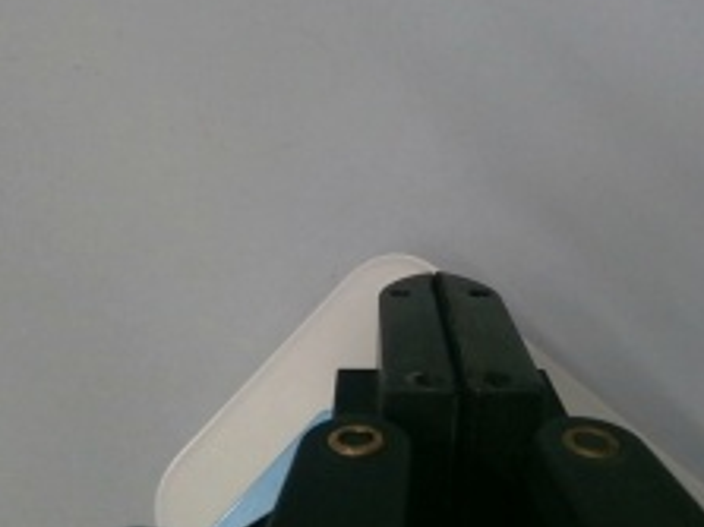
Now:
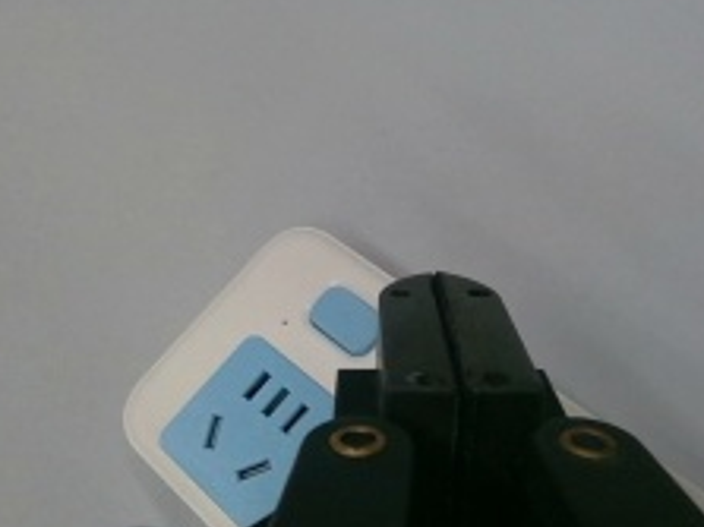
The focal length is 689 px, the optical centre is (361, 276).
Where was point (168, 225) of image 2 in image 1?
[212, 216]
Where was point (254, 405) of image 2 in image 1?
hidden
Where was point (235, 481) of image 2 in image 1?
out of view
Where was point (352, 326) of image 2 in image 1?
hidden
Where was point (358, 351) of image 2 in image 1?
hidden
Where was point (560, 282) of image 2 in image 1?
out of view
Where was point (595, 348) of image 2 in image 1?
out of view
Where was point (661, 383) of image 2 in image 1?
out of view
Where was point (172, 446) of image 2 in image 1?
out of view
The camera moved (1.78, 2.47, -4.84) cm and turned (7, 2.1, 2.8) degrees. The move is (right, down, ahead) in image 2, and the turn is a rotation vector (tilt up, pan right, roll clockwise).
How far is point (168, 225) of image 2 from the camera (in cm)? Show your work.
Match in image 1: (212, 216)
Lens distortion: small
Without the rotation = (212, 216) rotated by (-7, -2.1, -2.8) degrees = (185, 308)
Parallax in y = 308 - 225 = 83 px
Pixels from centre = 308 - 276 = 32 px
Depth = (focal length * move down - pixels from centre * move ahead) / parallax = (689 * 2.47 - 32 * (-4.84)) / 83 = (1701.83 - (-154.88)) / 83 = 1856.71 / 83 = 22.4 cm
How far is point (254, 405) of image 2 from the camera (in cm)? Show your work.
Match in image 1: hidden, so can't triangulate
Estimated depth ~ 15.9 cm
